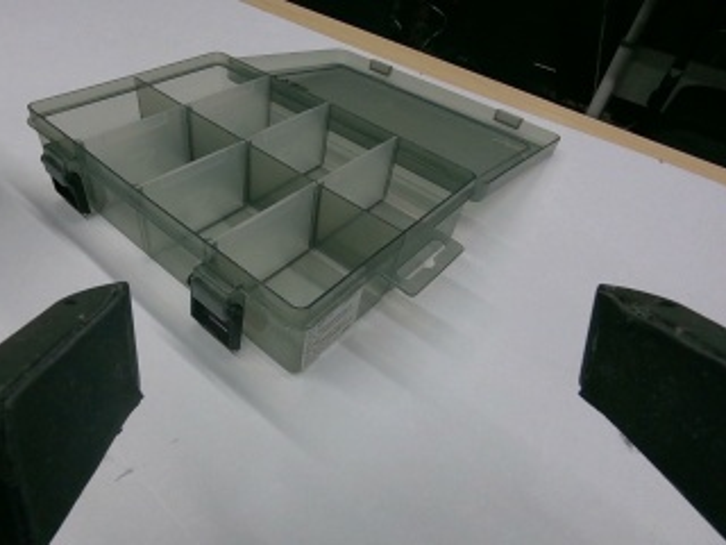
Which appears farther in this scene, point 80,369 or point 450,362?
point 450,362

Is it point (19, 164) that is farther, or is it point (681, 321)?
point (19, 164)

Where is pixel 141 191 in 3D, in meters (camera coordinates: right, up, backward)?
(-0.093, 0.034, -0.199)

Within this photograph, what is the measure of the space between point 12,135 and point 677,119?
3.624ft

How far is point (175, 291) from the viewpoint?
0.218 m

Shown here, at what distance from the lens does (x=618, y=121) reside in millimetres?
1571

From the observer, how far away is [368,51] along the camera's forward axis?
511 millimetres

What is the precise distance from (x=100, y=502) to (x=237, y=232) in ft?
0.345

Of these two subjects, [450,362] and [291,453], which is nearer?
[291,453]

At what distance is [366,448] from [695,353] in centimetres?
12.9

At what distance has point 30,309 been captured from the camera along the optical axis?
0.646 feet

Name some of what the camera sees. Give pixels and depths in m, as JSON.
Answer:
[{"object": "box", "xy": [291, 205], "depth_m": 0.214}]

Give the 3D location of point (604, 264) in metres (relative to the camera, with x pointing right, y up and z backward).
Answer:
(0.130, 0.004, -0.279)

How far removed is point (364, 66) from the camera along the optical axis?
0.425 metres

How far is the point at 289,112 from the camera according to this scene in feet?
1.001

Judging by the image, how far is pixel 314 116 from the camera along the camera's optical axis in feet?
0.903

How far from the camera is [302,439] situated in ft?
0.583

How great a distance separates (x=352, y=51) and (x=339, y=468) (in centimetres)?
38.9
